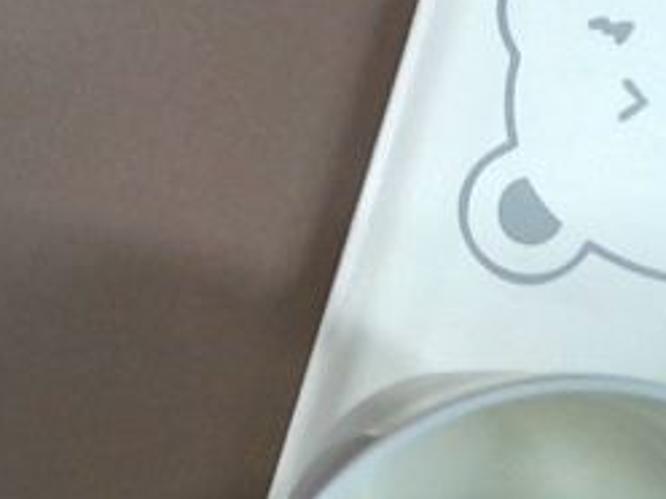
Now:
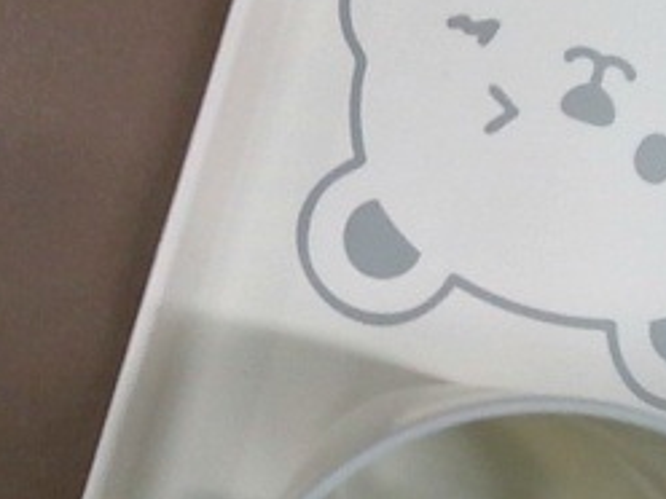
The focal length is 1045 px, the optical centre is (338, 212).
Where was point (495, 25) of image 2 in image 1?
[630, 26]
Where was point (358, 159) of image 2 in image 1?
[511, 142]
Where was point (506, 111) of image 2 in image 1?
[636, 101]
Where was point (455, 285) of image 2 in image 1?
[590, 250]
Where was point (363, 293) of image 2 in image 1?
[514, 257]
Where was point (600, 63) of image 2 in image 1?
out of view
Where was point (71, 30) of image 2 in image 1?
[262, 27]
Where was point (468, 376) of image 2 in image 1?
[600, 327]
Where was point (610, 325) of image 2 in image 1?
out of view
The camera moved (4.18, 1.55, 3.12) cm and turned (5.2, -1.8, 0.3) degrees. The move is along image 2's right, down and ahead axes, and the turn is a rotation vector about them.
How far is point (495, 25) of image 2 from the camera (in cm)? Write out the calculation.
Same point in image 1: (630, 26)
Lens distortion: small
Without the rotation = (630, 26) rotated by (-5.2, 1.8, -0.3) degrees = (661, 120)
Disparity in x = 661 - 495 = 166 px
Pixels from centre = 661 - 338 = 323 px
Depth = (focal length × move right - pixels from centre × move ahead) / disparity = (1045 × 4.18 - 323 × 3.12) / 166 = (4368.1 - 1007.76) / 166 = 3360.34 / 166 = 20.2 cm
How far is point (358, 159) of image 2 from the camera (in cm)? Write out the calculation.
Same point in image 1: (511, 142)
Lens distortion: small
Without the rotation = (511, 142) rotated by (-5.2, 1.8, -0.3) degrees = (544, 236)
Disparity in x = 544 - 358 = 186 px
Pixels from centre = 544 - 338 = 206 px
Depth = (focal length × move right - pixels from centre × move ahead) / disparity = (1045 × 4.18 - 206 × 3.12) / 186 = (4368.1 - 642.72) / 186 = 3725.38 / 186 = 20.0 cm
